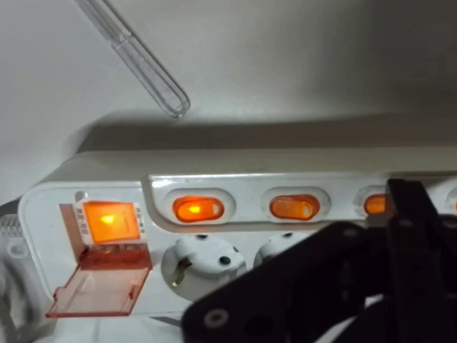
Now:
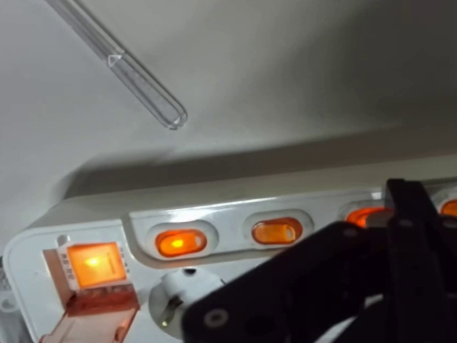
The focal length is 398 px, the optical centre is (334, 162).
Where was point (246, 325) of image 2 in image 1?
on the gripper
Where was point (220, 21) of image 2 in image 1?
[231, 15]
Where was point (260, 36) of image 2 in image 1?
[270, 35]
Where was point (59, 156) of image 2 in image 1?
[57, 130]
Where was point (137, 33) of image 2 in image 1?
[145, 18]
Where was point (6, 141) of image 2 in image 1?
[4, 109]
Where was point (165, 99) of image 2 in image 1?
[169, 86]
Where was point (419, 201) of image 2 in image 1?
on the gripper
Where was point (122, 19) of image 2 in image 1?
[131, 2]
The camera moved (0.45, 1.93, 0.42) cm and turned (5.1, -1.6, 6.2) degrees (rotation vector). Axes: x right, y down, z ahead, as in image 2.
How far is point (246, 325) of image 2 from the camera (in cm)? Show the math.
In image 1: it moves with the camera, so can't triangulate
Depth ~ 8.5 cm
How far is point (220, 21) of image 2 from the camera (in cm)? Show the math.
In image 1: (231, 15)
Lens distortion: small
With the camera's turn undone = (231, 15) rotated by (-5.1, 1.6, -6.2) degrees = (233, 66)
Shift in y = 66 - 21 = 45 px
Pixels from centre = 66 - 162 = -96 px
Depth = (focal length * move down - pixels from centre * move ahead) / shift = (398 * 1.93 - (-96) * 0.42) / 45 = (768.14 - (-40.32)) / 45 = 808.46 / 45 = 18.0 cm
